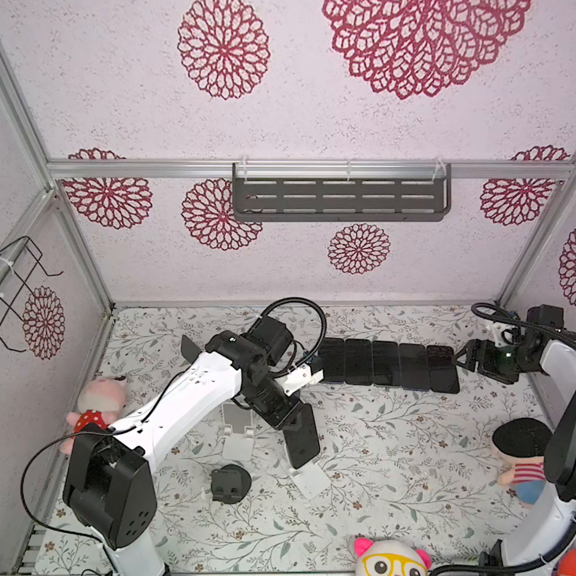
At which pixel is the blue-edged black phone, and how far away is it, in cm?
(414, 365), 110.4 cm
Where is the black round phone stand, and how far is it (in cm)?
(232, 484), 85.1 cm
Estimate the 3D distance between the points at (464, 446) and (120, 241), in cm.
100.2
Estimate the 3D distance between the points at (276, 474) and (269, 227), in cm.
61.8
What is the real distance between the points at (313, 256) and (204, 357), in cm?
67.2
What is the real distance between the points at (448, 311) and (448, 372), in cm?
23.2
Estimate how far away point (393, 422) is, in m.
0.995
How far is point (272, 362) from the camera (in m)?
0.700
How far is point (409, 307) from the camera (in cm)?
124.0
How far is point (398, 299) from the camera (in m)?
1.275
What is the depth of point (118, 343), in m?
1.159
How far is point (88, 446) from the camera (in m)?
0.457
